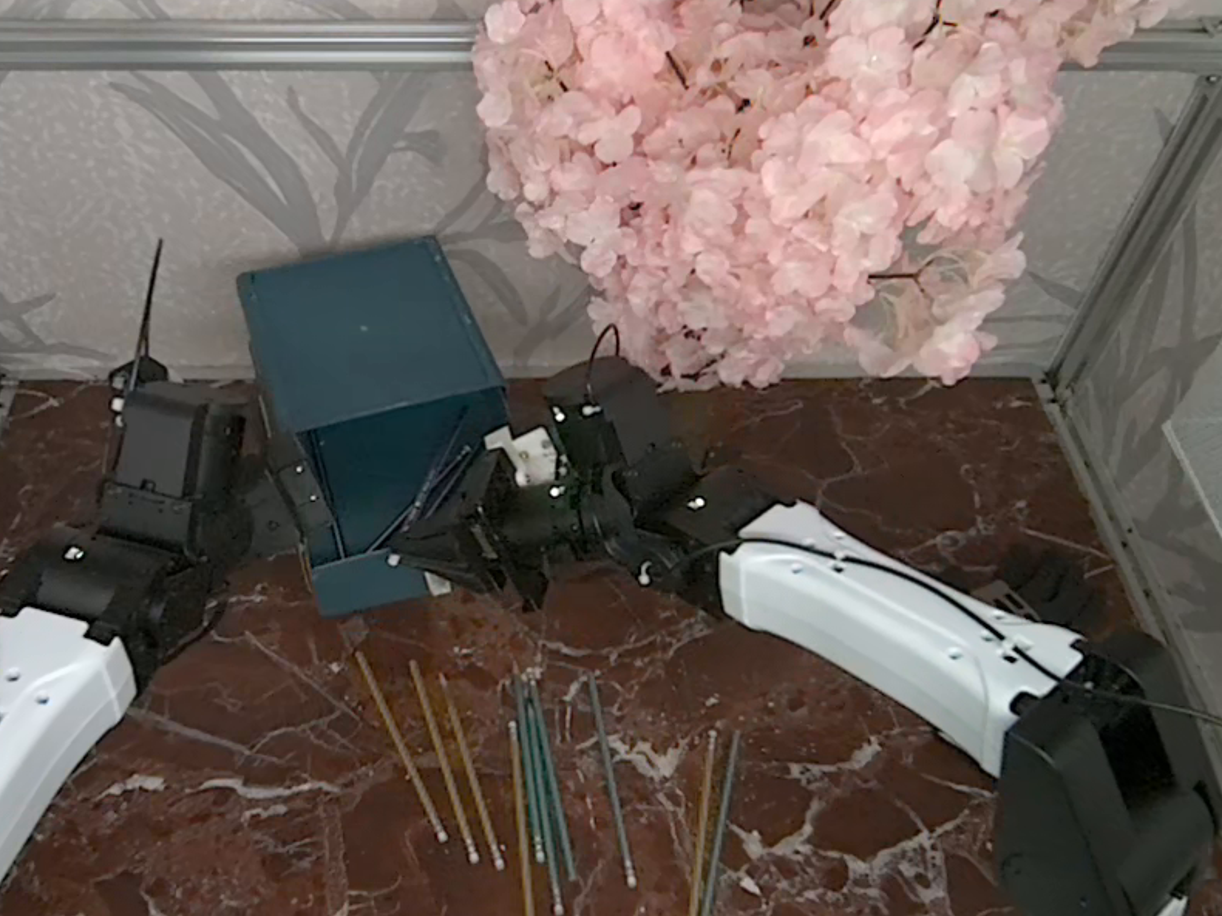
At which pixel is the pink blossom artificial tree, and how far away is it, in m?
(760, 141), 0.635 m
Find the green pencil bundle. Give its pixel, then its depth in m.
(543, 770), 0.937 m
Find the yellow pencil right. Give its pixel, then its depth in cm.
(712, 739), 96.0 cm
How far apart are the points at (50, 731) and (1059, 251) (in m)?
1.075
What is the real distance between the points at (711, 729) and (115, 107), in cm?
76.3
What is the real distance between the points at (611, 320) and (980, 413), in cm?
54.0
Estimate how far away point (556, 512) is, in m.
0.730
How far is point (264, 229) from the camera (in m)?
1.133
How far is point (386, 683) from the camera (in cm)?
99.5
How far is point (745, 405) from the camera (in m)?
1.219
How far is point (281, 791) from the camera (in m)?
0.933
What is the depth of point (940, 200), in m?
0.671
